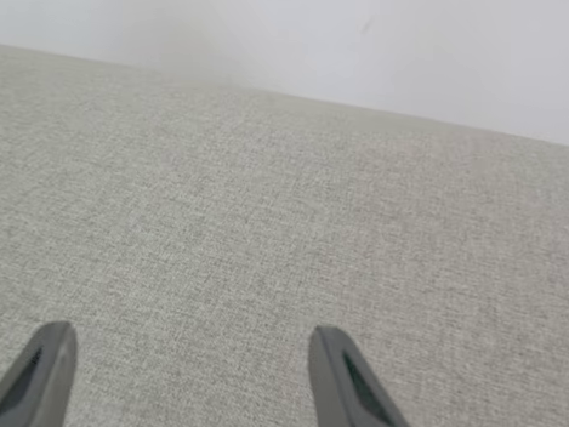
Work out how far pixel <501, 222> is from the camera's viewpoint. Round it.
10 in

How much extra distance from the camera does pixel <400, 237> have compared with pixel <121, 393>? Round it.
3 in

I'd like the distance from the camera to pixel <346, 235>. Round it.
9 in

How far is pixel <121, 393> from pixel <501, 222>? Round it.
6 in

